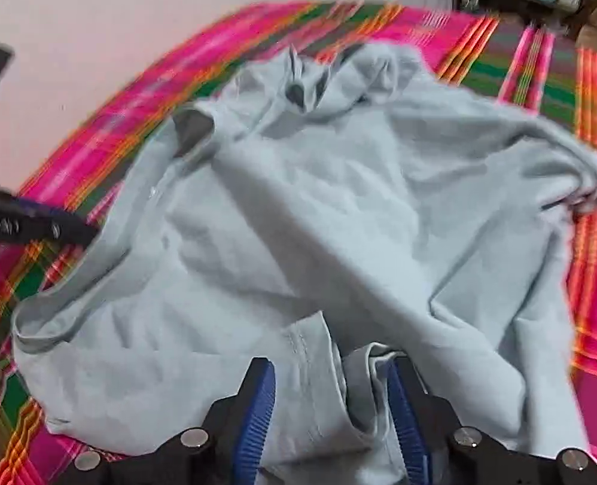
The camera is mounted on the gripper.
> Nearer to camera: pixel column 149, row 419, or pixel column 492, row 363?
It looks like pixel column 492, row 363 is nearer.
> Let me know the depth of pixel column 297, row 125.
Roughly 27.3 centimeters.
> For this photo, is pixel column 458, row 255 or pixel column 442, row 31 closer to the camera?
Pixel column 458, row 255 sits closer.
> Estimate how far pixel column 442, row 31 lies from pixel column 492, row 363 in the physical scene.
Looks like 43.4 centimeters.
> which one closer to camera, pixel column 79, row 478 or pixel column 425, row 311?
That's pixel column 79, row 478.
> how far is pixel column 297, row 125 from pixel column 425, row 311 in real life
About 17.9 centimeters, straight-line.
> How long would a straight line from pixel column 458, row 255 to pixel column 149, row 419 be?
~18.8 centimeters
